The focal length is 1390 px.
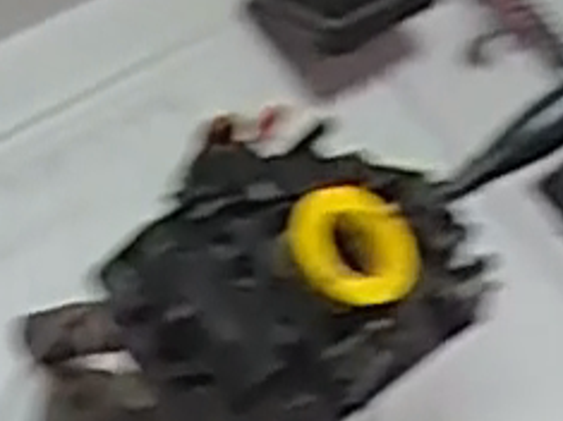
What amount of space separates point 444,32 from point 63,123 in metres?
0.27

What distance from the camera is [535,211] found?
848 mm

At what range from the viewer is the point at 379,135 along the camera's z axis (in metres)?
0.93

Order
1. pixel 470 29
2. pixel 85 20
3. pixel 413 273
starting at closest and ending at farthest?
pixel 413 273 → pixel 85 20 → pixel 470 29

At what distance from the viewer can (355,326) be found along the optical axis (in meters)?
0.49

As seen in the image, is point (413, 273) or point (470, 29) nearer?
point (413, 273)

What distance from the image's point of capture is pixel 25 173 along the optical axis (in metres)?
0.72

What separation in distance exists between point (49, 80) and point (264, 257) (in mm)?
317

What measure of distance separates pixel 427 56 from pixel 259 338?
17.67 inches

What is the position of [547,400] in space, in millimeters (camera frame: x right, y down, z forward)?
(144, 104, 795)

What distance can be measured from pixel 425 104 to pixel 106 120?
9.83 inches

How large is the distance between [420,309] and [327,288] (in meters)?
0.05

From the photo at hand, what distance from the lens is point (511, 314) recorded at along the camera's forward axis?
31.79 inches

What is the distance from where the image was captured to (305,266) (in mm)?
494

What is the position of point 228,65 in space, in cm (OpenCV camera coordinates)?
(-3.2, -8.9, 85.4)

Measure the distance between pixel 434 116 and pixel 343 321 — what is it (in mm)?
470

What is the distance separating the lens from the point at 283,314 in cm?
49.0

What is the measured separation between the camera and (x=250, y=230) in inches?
19.81

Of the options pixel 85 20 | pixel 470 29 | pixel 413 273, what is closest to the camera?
pixel 413 273

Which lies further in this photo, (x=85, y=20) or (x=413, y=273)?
(x=85, y=20)

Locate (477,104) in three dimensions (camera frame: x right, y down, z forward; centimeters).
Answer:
(13.1, -7.2, 95.8)

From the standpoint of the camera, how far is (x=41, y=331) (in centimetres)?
64.8
